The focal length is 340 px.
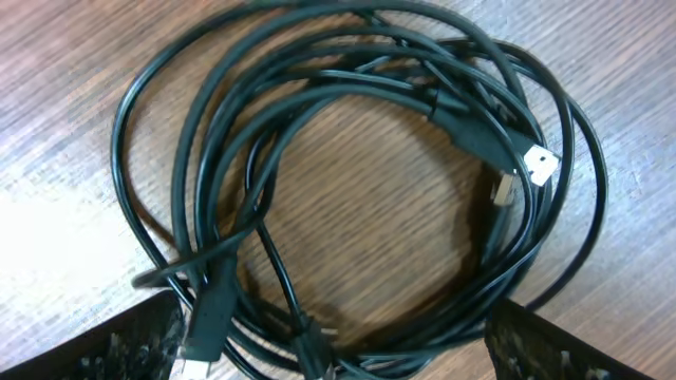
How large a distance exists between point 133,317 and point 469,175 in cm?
12.3

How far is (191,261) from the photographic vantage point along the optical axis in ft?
0.338

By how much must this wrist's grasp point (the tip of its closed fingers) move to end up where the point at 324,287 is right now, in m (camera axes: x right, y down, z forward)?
(-0.004, 0.005, 0.040)

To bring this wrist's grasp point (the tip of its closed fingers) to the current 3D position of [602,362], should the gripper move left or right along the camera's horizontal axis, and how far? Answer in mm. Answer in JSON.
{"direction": "right", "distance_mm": 47}

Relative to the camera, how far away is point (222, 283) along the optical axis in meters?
0.105

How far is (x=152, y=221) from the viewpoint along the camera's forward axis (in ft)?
0.384

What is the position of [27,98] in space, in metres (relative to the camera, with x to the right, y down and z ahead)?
(-0.094, -0.028, 0.103)

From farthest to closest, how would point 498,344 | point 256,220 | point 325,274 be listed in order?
point 325,274
point 256,220
point 498,344

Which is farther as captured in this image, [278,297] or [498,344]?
[278,297]

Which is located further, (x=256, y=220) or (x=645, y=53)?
(x=645, y=53)

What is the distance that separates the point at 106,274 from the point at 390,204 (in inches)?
4.12

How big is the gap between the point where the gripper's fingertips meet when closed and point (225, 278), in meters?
0.036

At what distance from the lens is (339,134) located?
0.126m

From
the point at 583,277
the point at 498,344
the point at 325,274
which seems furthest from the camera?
the point at 583,277

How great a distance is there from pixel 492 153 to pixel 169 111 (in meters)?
0.114

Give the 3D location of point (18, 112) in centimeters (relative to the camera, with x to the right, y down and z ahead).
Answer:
(-9.7, -2.4, 10.3)

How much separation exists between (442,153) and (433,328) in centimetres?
7.2

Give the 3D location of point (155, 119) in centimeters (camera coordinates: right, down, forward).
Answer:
(-6.0, -2.3, 11.2)

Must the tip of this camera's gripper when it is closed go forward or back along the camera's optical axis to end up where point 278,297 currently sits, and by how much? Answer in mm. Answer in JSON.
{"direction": "forward", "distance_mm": 36}

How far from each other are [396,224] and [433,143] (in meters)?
0.035

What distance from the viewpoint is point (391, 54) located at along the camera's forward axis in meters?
0.116

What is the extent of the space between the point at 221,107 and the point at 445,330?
0.395 feet

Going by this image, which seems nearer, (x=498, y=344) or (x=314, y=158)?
(x=498, y=344)

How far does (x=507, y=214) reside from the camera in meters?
0.135

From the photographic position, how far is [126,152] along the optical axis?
0.111m

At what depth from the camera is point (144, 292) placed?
0.395ft

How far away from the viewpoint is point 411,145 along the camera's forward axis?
13.3cm
